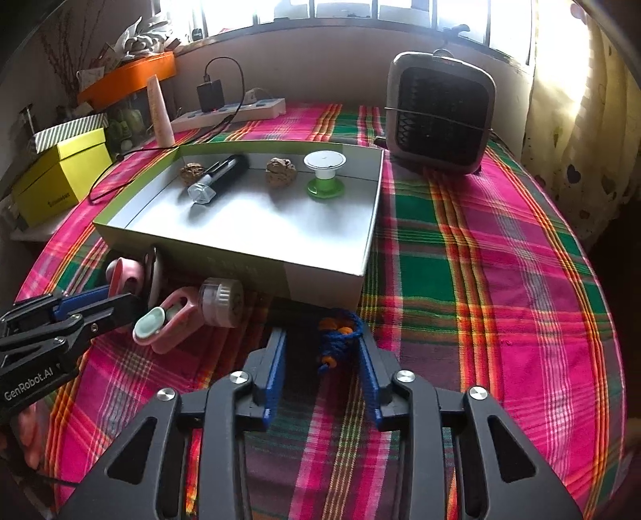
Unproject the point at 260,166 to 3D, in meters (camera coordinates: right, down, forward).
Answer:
(-0.060, -0.107, 0.238)

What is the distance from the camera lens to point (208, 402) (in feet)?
0.209

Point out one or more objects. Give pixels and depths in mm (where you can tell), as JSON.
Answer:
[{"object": "grey fan heater", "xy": [439, 118], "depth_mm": 193}, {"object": "shallow open box", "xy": [321, 276], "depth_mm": 115}, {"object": "yellow box", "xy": [60, 176]}]

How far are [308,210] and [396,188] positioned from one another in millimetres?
90

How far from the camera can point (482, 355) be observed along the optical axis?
0.372 feet

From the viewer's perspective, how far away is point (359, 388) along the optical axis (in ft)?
0.362

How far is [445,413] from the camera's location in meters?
0.063

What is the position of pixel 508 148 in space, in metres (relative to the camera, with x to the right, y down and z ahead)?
(0.387, -0.245, 0.345)

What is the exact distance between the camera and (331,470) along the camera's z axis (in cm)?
8.4

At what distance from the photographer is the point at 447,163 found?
0.224m

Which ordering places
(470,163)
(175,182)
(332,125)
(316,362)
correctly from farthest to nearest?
(332,125)
(175,182)
(470,163)
(316,362)

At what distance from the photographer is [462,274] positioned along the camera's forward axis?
0.494ft

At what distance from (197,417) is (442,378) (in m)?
0.115

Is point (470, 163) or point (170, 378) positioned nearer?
point (170, 378)

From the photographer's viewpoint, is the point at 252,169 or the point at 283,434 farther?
the point at 252,169

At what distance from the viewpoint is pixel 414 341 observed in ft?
0.405

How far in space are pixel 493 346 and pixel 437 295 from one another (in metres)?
0.050

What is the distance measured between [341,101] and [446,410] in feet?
1.924
